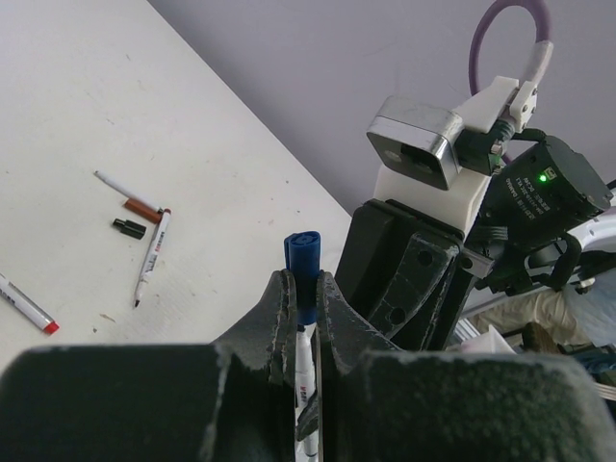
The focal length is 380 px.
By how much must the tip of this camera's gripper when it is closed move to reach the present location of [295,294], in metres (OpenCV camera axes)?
(-0.005, 0.002, -0.020)

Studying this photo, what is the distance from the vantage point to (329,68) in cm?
69.4

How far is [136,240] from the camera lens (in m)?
0.42

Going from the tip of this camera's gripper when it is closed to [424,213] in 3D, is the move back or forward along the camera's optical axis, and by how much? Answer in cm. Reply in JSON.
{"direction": "forward", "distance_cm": 6.3}

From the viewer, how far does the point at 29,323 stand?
316mm

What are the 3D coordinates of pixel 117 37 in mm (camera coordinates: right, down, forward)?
(-295, -306, 578)

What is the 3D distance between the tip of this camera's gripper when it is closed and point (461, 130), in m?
0.10

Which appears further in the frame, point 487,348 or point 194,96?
point 487,348

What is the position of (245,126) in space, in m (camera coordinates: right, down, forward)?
(-0.115, -0.198, 0.690)

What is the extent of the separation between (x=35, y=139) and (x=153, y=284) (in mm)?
202

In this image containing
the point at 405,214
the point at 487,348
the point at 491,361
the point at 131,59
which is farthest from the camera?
the point at 487,348

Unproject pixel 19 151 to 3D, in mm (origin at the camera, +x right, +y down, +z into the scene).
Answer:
(-298, -86, 385)

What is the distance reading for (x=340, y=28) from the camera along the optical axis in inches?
25.77

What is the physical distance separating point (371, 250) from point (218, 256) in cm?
32.5

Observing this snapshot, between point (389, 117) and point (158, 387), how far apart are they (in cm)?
17.5

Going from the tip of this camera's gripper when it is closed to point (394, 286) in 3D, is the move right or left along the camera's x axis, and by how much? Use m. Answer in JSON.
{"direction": "right", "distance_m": 0.045}

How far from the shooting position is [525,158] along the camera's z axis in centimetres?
23.4

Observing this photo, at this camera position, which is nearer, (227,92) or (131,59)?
(131,59)

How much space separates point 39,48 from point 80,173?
0.19m

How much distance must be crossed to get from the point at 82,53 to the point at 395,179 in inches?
20.22

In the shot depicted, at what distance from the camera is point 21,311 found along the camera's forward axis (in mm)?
314

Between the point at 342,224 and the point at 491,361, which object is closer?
the point at 491,361

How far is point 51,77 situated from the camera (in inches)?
18.06

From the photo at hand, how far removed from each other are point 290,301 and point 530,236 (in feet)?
0.64

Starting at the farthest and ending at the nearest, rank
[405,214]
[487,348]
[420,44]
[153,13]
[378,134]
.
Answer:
1. [487,348]
2. [153,13]
3. [420,44]
4. [405,214]
5. [378,134]

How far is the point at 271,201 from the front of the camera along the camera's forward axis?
0.63 metres

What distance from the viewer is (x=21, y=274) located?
1.085ft
